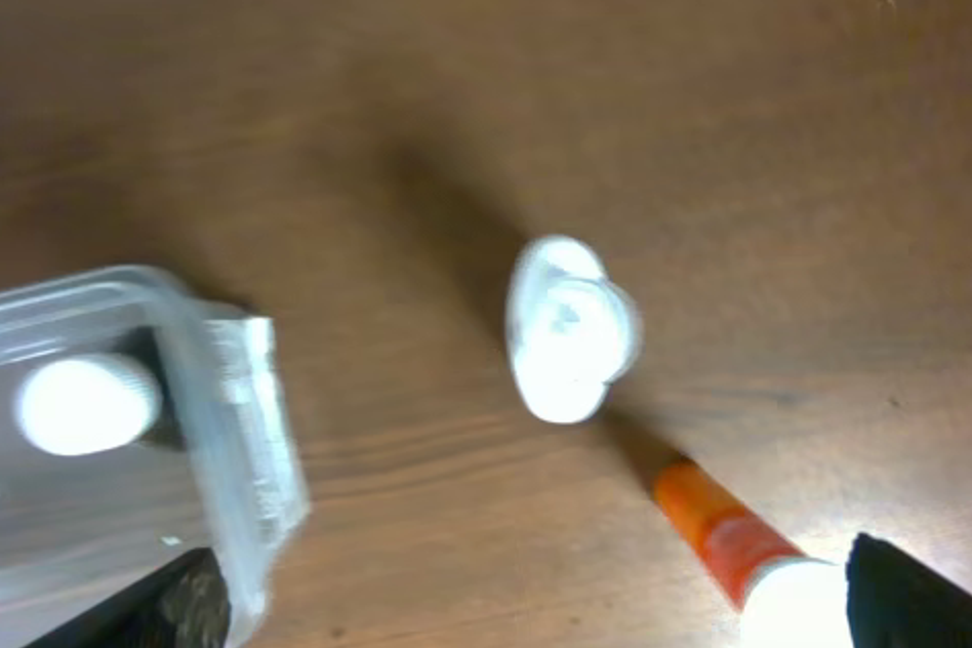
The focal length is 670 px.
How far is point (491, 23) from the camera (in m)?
0.308
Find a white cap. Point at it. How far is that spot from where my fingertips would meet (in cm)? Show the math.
Where the fingertips would meet: at (507, 587), depth ≈ 9.5 cm
White cap: at (89, 402), depth ≈ 20.2 cm
Ahead = object depth - fingertip depth = 20.2 - 9.5 = 10.7 cm
Right of the fingertips ≈ -12.8 cm
Down from the fingertips ≈ -1.6 cm
Distance = √(ahead² + right² + down²) = √(10.7² + (-12.8)² + (-1.6)²) = 16.8 cm
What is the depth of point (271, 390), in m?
0.313
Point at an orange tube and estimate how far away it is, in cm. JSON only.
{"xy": [731, 538], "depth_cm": 22.4}
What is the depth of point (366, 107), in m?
0.309
